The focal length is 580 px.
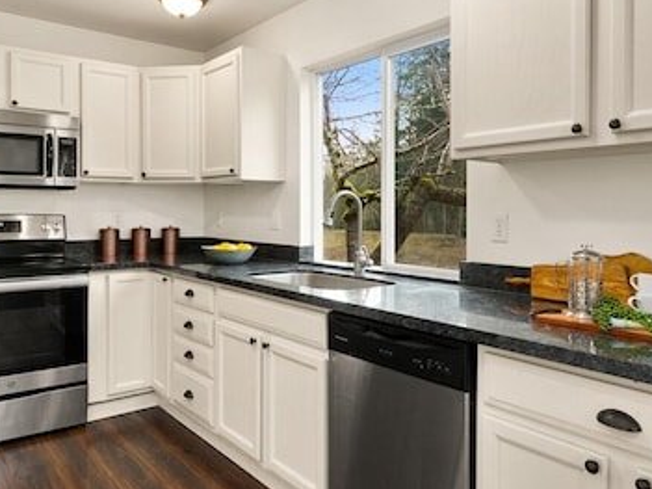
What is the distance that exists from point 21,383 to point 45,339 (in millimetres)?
246

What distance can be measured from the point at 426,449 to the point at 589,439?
529 millimetres

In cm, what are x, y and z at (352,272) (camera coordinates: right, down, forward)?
(14, 14, 310)

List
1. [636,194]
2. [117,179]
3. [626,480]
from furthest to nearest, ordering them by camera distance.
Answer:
[117,179], [636,194], [626,480]

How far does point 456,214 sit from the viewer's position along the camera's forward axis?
8.70 feet

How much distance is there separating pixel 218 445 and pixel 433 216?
157 cm

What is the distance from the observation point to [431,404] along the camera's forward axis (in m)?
1.73

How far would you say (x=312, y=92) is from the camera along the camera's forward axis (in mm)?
3531

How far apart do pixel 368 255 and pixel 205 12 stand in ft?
6.47

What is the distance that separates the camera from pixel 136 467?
2810 millimetres

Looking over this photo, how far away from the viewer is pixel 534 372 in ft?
4.84

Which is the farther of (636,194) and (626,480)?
(636,194)

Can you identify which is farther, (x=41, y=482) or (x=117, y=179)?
(x=117, y=179)

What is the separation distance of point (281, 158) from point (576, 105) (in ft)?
7.18

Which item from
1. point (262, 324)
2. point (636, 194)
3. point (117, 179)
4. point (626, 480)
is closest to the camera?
point (626, 480)

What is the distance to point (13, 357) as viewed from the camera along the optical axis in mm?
3102

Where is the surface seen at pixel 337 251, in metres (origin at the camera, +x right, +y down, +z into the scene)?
(0.07, 0.04, 3.44)

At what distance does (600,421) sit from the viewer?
132cm

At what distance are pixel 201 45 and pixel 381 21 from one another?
2056 mm

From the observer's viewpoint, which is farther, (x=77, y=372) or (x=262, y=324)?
(x=77, y=372)

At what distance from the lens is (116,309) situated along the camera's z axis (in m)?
3.41

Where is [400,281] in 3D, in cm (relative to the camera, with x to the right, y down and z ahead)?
(35, 17, 273)

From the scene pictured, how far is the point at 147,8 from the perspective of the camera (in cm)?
358
